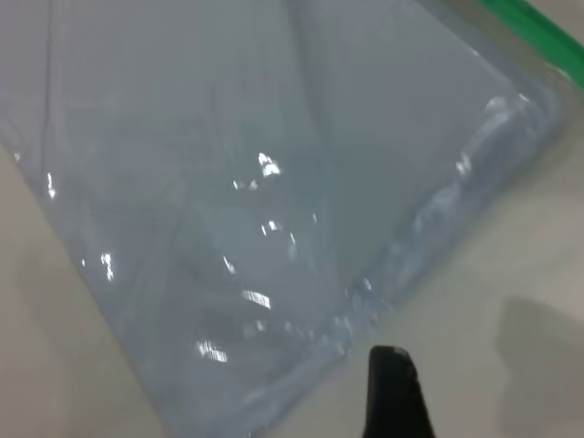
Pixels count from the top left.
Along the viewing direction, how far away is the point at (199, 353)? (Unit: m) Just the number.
0.280

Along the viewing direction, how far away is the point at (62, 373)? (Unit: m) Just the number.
0.326

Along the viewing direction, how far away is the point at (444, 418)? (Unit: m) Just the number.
0.225

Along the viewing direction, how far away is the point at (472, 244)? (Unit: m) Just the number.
0.221

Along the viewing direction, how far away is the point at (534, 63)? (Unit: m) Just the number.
0.212

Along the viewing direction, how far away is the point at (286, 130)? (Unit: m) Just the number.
0.257

